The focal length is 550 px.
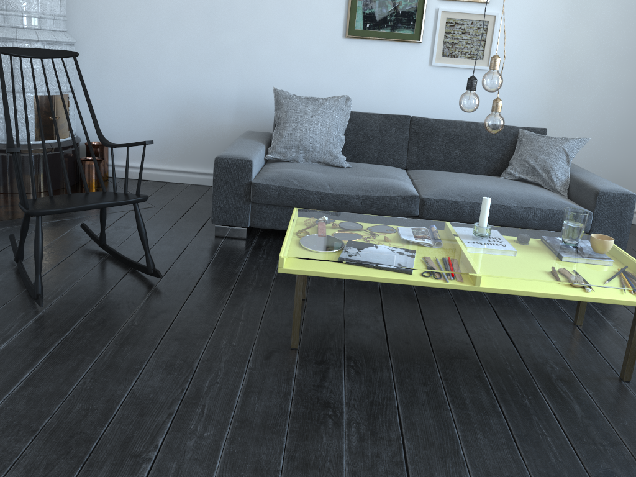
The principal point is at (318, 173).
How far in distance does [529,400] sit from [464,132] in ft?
7.07

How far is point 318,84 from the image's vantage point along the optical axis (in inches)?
162

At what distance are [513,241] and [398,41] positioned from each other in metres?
8.11

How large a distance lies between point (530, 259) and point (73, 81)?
30.2ft

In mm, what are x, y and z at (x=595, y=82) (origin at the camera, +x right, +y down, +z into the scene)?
(2039, -668, 4013)

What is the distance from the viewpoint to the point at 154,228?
3.25 m

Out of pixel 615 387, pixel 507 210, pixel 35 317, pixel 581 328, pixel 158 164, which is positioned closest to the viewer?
pixel 615 387

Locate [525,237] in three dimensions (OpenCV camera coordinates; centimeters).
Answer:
(414, 129, 1094)

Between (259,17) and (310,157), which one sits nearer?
(310,157)

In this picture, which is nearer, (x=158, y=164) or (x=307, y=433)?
(x=307, y=433)

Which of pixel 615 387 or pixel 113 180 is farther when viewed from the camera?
pixel 113 180

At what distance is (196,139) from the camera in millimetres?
4241

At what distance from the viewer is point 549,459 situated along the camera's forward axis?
160 centimetres

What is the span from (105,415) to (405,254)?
32.2 ft

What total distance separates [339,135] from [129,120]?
174 cm

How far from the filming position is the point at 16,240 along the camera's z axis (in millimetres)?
2891

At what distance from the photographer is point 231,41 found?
4.07 meters

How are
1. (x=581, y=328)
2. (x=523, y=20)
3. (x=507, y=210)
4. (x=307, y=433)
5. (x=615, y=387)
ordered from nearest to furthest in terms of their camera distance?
1. (x=307, y=433)
2. (x=615, y=387)
3. (x=581, y=328)
4. (x=507, y=210)
5. (x=523, y=20)

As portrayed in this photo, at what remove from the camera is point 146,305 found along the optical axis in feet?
7.60

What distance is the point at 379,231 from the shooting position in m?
11.6

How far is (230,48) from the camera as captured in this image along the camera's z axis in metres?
4.08

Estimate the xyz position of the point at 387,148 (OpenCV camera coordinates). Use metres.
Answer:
(0.48, -0.17, 3.75)

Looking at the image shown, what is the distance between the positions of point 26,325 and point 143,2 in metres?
2.69
